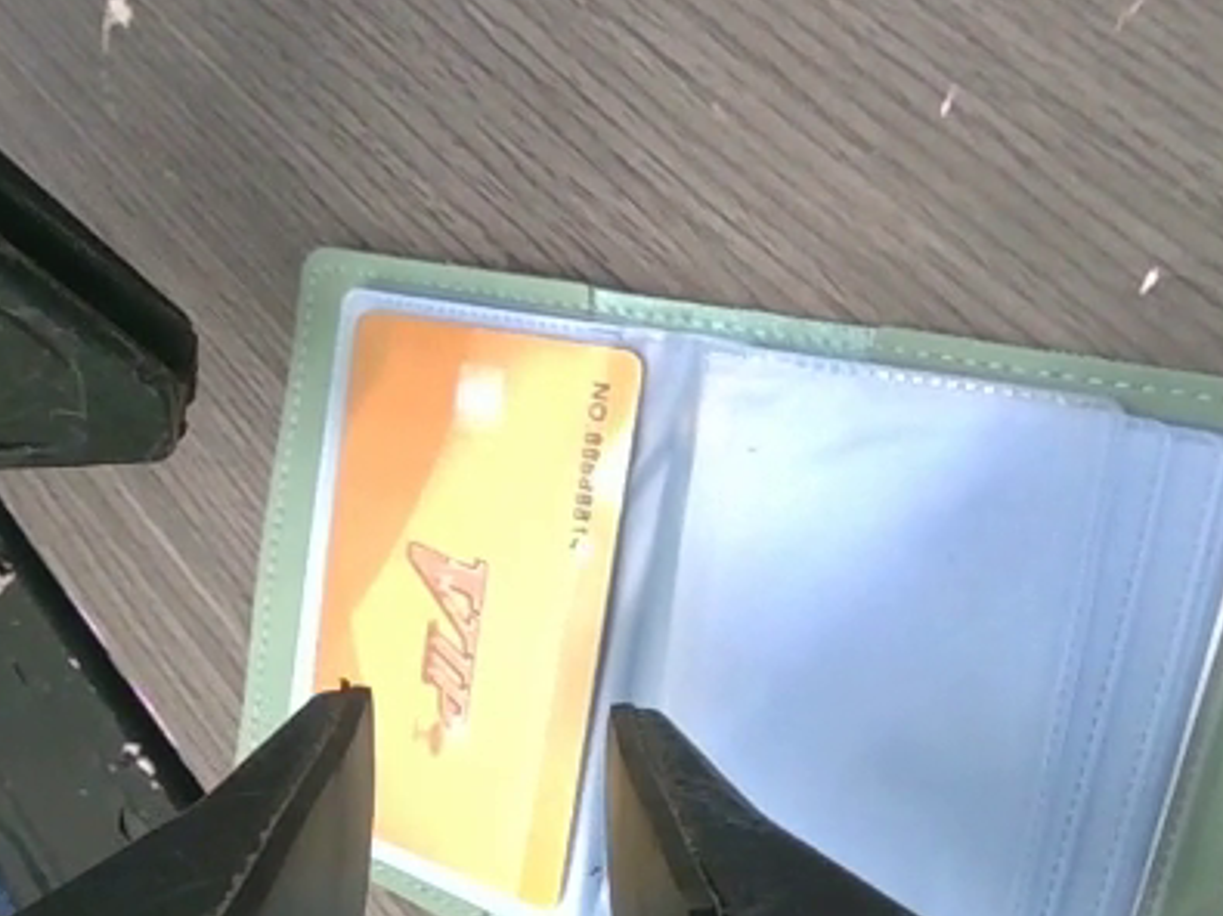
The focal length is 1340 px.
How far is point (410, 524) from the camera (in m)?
0.216
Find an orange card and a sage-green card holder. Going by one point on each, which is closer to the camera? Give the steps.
Orange card: pixel (490, 413), depth ≈ 20.5 cm
Sage-green card holder: pixel (1175, 478), depth ≈ 15.2 cm
Comparison: 15.2 < 20.5
Answer: sage-green card holder
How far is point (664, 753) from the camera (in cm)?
12.2
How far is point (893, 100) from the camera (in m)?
0.176
